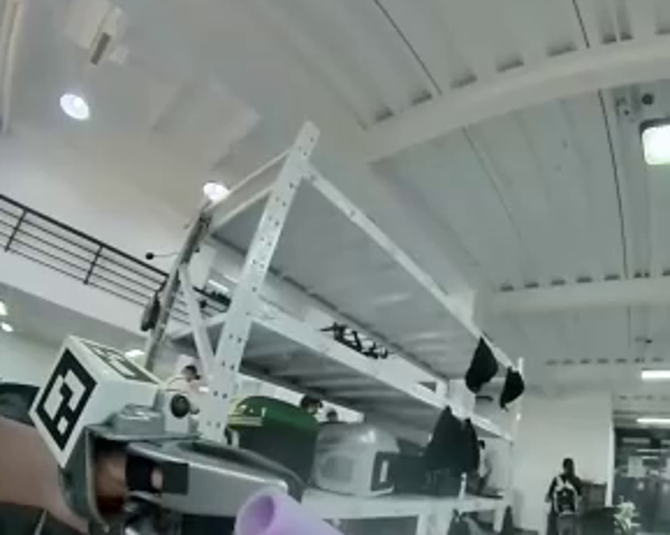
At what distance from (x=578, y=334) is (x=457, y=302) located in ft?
5.482

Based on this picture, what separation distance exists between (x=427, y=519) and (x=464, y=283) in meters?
1.893

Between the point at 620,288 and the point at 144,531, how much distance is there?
10.439 feet

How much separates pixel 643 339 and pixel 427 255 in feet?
8.617

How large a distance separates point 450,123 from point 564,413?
14.686 feet

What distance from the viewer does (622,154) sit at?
1.589 meters

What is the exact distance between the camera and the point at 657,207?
1708 mm

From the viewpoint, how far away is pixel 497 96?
1.515m

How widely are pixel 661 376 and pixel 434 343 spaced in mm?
2871

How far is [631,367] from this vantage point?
3.247 metres

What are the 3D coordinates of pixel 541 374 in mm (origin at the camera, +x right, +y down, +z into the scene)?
(2733, 1298, 3994)

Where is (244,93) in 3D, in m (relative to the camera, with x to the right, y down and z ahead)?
(-0.458, -0.864, 1.825)

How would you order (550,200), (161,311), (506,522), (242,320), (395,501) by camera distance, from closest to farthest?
(242,320)
(395,501)
(161,311)
(506,522)
(550,200)

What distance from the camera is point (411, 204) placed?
7.844 feet

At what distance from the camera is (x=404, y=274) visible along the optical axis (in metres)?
1.331

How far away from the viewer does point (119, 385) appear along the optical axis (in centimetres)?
24.2

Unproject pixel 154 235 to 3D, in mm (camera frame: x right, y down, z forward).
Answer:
(-2236, -486, 4526)

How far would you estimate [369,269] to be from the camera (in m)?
1.372

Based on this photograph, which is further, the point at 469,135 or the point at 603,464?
the point at 603,464

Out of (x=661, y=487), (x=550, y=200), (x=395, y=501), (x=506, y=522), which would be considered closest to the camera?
(x=395, y=501)

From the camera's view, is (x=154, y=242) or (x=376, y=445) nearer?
(x=376, y=445)

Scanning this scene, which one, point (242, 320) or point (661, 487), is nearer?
point (242, 320)

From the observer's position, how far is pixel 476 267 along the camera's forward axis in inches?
114.47
